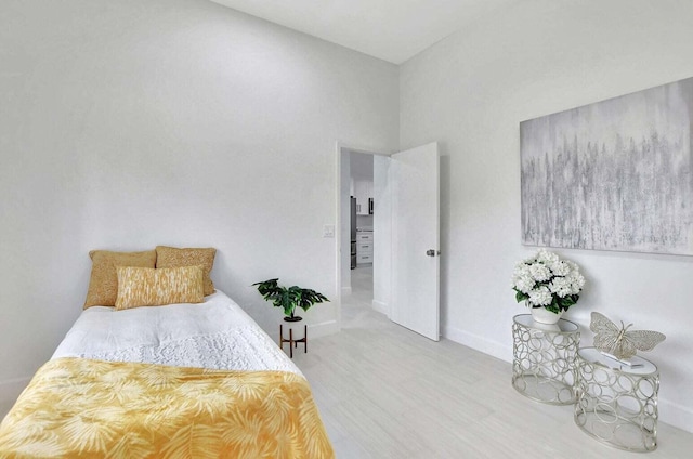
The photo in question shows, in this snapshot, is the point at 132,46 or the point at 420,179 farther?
the point at 420,179

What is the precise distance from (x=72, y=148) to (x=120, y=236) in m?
0.69

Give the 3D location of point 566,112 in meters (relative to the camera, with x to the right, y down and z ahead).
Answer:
(1.60, -0.86, 2.31)

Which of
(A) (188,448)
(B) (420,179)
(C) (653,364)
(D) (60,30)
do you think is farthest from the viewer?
(B) (420,179)

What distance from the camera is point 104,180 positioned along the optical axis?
2357 mm

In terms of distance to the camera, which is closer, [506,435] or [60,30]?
[506,435]

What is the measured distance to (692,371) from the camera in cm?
183

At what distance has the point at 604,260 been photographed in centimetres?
217

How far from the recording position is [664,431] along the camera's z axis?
1.84 metres

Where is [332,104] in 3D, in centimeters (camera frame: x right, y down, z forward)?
(-14, -133, 337)

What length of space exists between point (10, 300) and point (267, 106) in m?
2.39

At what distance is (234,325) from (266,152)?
1752 millimetres

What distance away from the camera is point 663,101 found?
1.87m

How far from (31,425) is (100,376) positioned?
32 cm

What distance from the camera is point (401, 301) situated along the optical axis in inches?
145

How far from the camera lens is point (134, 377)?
1202 millimetres

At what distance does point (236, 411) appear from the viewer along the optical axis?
3.41 ft

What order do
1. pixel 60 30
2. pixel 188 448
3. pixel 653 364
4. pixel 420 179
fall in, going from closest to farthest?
pixel 188 448 < pixel 653 364 < pixel 60 30 < pixel 420 179

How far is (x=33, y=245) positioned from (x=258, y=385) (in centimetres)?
213

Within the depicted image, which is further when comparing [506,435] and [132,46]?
[132,46]

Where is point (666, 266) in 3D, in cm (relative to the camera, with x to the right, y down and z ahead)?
(191, 22, 190)

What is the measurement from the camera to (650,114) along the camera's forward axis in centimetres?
192

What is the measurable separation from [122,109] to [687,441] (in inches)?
165
